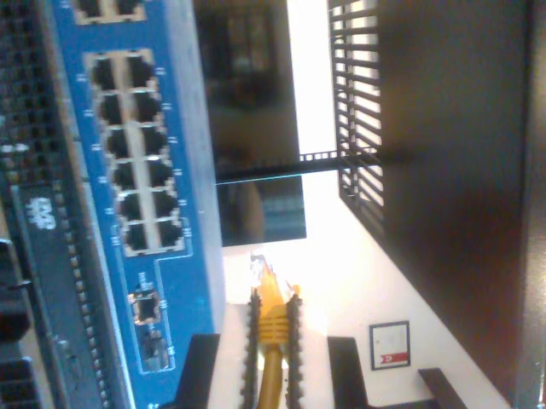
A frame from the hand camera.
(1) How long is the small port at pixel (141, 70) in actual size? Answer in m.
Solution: around 0.012 m
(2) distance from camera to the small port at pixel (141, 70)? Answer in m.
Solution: around 0.211 m
